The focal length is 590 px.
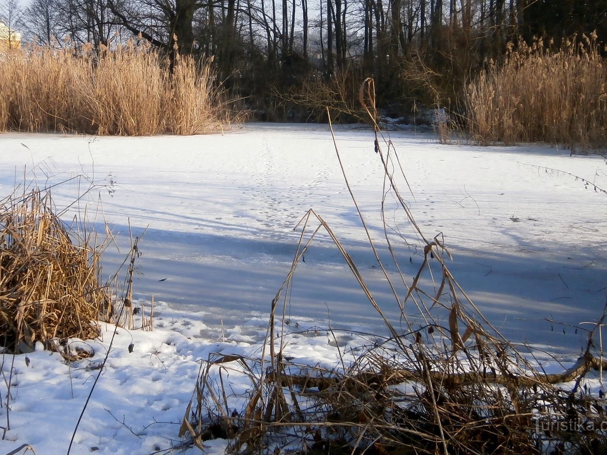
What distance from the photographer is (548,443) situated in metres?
1.31

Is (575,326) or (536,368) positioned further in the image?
(575,326)

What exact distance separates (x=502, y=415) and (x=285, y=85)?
54.9 feet

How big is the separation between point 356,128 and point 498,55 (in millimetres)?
3157

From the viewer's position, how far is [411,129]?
39.1ft

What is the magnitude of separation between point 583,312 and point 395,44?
15660mm

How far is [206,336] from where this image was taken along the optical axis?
1.98 meters

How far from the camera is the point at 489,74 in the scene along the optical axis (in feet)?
29.5

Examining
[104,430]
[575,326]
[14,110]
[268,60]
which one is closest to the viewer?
[104,430]

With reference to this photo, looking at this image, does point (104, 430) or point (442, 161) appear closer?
point (104, 430)

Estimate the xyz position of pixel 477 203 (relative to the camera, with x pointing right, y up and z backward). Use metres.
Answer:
(1.08, 0.15, -3.62)

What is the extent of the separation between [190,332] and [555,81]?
6566mm

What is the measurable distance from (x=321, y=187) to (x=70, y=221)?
1.69 meters

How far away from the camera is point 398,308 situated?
2.22 m

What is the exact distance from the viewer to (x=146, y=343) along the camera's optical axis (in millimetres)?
1888

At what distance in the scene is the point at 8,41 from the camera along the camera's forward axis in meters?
11.1

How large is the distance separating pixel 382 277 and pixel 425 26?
1800 cm

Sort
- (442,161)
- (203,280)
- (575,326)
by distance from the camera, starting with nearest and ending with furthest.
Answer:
(575,326), (203,280), (442,161)

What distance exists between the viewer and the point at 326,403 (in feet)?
4.47

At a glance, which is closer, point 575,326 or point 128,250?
point 575,326

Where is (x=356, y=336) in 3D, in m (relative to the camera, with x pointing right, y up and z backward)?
(0.18, -0.37, -1.98)

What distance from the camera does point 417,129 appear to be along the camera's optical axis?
11717mm

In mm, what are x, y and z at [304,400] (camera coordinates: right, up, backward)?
(3, -429, -1460)
